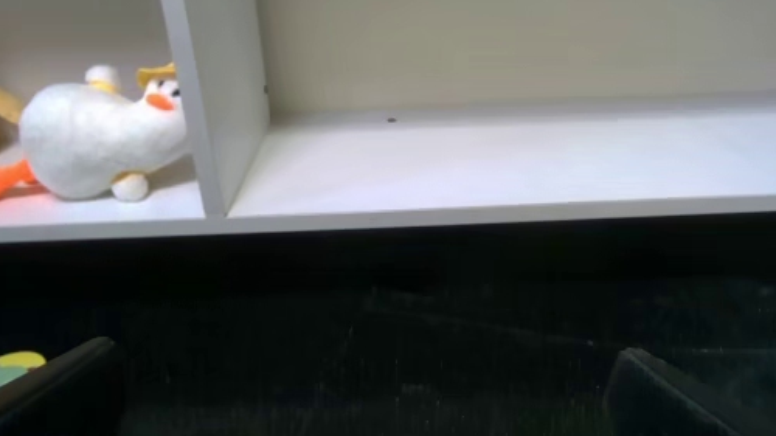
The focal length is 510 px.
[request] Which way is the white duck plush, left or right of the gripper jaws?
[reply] left
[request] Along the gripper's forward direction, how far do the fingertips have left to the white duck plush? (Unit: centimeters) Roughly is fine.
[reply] 22 cm
